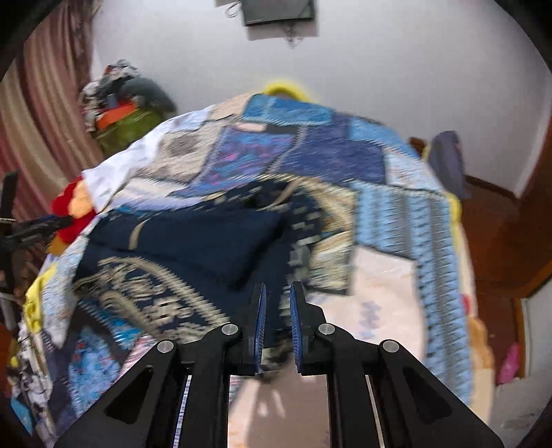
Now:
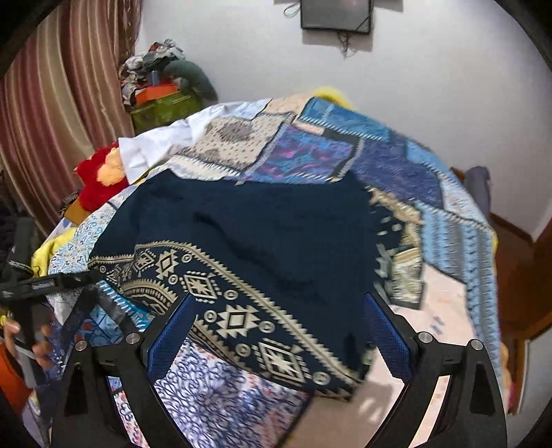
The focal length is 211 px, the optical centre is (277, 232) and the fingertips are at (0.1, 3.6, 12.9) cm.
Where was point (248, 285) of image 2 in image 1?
[174, 280]
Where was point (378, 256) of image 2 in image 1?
[291, 248]
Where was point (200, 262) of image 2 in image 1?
[142, 269]
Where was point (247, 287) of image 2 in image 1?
[173, 282]
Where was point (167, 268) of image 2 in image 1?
[120, 278]
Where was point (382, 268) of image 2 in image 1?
[292, 259]
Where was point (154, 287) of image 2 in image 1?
[115, 296]
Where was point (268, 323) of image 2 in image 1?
[188, 309]
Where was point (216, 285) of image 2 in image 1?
[150, 285]
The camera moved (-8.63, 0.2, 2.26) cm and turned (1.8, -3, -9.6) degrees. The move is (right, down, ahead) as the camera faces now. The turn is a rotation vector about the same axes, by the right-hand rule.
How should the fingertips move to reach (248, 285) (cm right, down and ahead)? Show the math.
Match in image 1: (174, 280)
Lens distortion: too large to triangulate
Depth: about 20.8 cm
Right of the camera: about -3.0 cm
Down from the camera: about 5.3 cm
Offset = (right, down, depth) - fingertips = (-3.0, 5.3, 20.8) - (0.1, 3.6, 12.9) = (-3.1, 1.7, 7.9) cm
Between the fingers? no
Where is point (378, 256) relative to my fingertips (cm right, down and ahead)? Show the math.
Match in image 1: (291, 248)
Lens distortion: too large to triangulate
Depth: about 22.3 cm
Right of the camera: about 11.6 cm
Down from the camera: about 2.7 cm
Offset = (right, down, depth) - fingertips = (11.6, 2.7, 22.3) - (0.1, 3.6, 12.9) = (11.5, -0.9, 9.4) cm
Between the fingers? no
